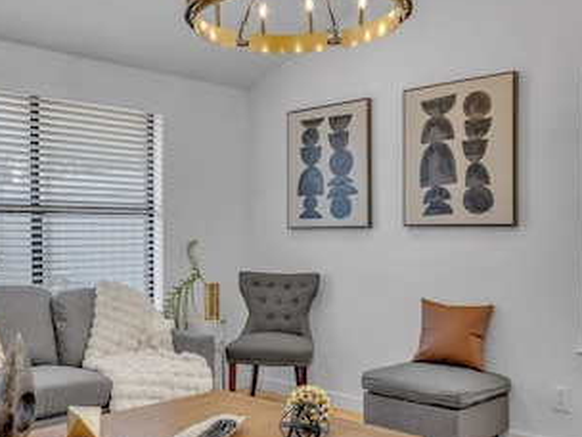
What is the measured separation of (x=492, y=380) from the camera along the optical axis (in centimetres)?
392

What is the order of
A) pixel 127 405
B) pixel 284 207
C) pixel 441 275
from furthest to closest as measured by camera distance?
pixel 284 207
pixel 441 275
pixel 127 405

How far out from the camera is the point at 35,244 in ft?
13.7

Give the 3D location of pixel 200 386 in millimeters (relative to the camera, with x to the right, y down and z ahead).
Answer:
(-524, 959, 3832)

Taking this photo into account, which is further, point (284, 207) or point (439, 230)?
point (284, 207)

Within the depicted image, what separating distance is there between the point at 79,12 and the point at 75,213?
128cm

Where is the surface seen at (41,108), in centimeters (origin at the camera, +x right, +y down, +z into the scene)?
(-161, -71, 423)

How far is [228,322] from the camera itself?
5.38 meters

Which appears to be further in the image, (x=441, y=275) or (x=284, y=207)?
(x=284, y=207)

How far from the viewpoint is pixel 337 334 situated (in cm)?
489

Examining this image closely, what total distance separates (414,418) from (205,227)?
221 cm

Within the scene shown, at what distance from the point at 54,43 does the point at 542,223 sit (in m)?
3.11

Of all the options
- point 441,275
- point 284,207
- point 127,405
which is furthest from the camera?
point 284,207

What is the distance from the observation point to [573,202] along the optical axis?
3860mm

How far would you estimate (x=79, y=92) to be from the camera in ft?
14.5

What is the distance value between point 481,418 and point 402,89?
2102 mm

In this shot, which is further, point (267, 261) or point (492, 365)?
point (267, 261)

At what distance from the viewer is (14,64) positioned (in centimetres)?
407

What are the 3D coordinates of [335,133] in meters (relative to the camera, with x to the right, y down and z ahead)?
(0.31, -0.60, 4.90)

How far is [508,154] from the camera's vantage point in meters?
4.06

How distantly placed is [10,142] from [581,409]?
11.9 ft

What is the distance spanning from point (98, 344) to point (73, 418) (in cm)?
159

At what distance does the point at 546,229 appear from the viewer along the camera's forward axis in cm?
395
